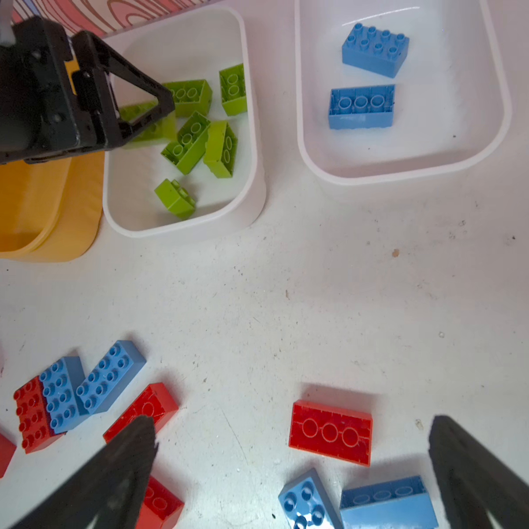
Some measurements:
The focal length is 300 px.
Q: The arm sets a ruler down so it separates the lime green brick at (221, 147) from the red lego at (345, 428). Which side of the ruler is the red lego at (345, 428) on in the image, right or left?
A: Right
Q: If image x increased to the left instead, would the x of the light blue brick at (395, 504) minus the x of the lime green brick at (221, 147) be positive or negative?
A: Negative
Q: Treated as a south-up map, would the lime green brick at (221, 147) lie to the south of the light blue brick at (395, 504)?
A: Yes
Q: Measuring distance in pixels from the image's bottom edge, which of the red lego at (345, 428) or the lime green brick at (221, 147) is farther?
A: The lime green brick
